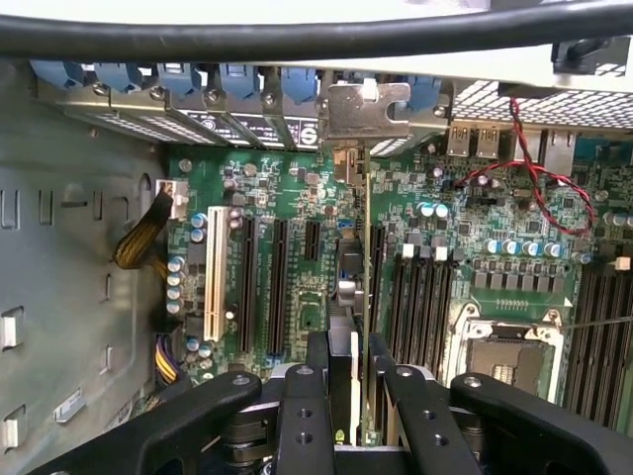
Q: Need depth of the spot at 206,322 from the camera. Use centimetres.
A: The estimated depth of the spot at 206,322 from the camera is 24.7 cm.
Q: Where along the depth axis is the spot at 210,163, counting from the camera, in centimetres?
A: The spot at 210,163 sits 25.1 cm from the camera.
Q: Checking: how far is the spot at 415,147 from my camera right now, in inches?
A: The distance from the camera to the spot at 415,147 is 9.7 in.
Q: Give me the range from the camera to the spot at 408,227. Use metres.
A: The spot at 408,227 appears at a camera distance of 0.253 m.
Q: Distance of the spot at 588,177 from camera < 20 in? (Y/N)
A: Y.
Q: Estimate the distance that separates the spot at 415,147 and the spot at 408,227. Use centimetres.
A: In the real scene, the spot at 415,147 and the spot at 408,227 are separated by 5.1 cm, point to point.
